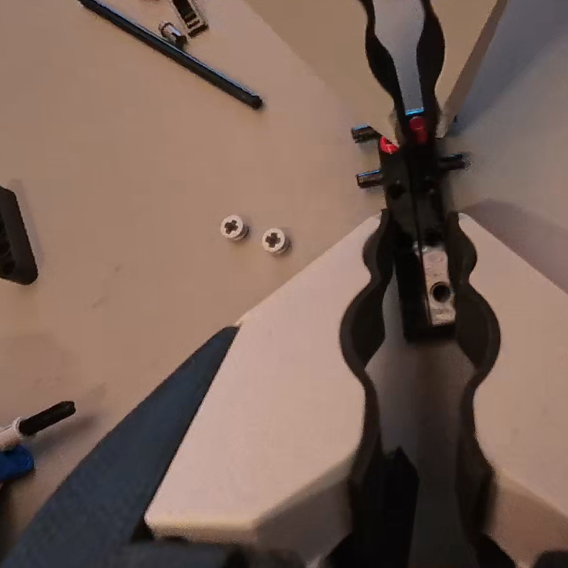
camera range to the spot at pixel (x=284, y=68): 19 centimetres
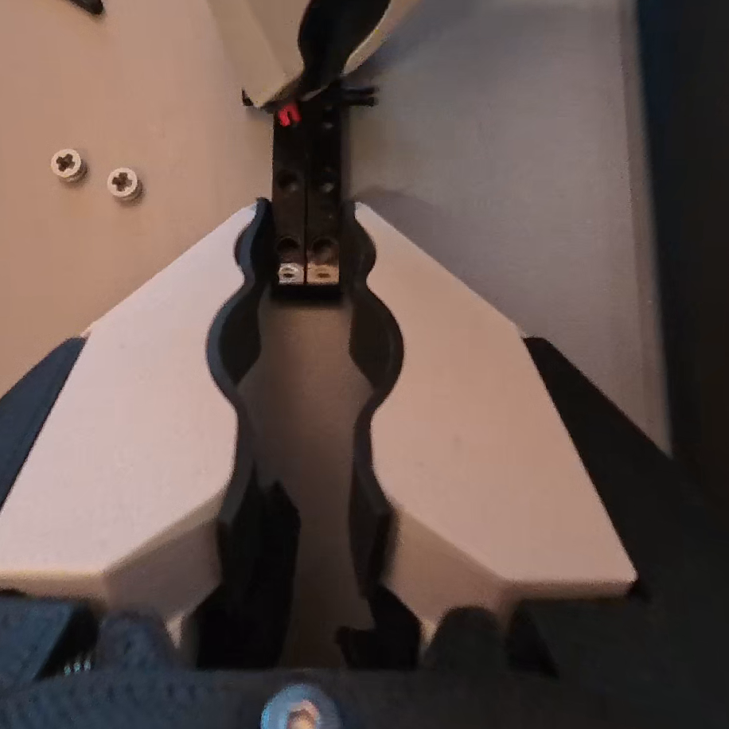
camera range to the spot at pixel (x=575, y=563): 7 centimetres
